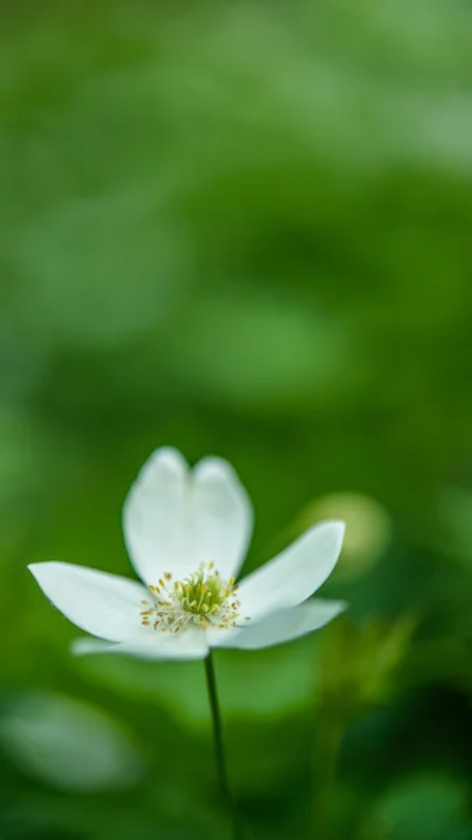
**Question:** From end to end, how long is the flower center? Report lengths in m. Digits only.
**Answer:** 0.012

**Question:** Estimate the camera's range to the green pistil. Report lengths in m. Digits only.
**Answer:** 0.231

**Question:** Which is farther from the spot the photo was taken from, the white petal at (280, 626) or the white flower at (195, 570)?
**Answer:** white flower

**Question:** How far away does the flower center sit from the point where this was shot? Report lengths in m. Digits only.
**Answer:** 0.232

